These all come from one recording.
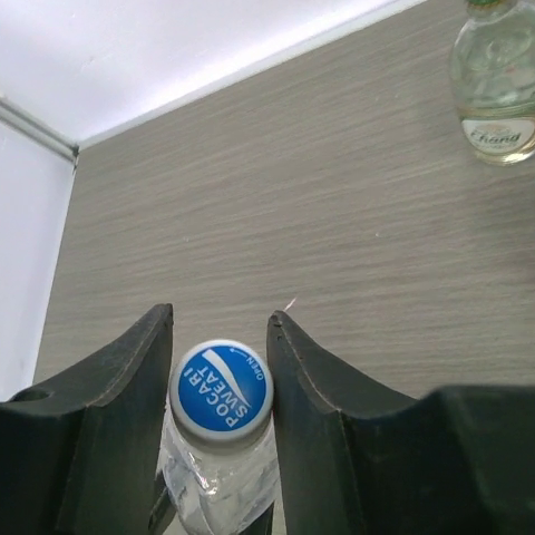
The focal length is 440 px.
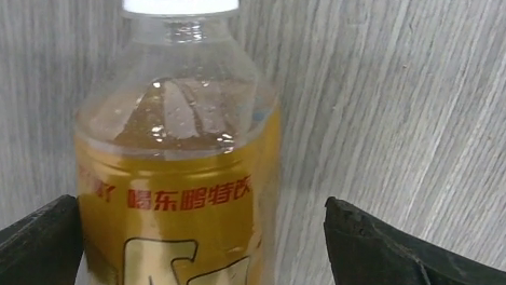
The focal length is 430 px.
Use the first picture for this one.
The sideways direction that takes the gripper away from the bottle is left.
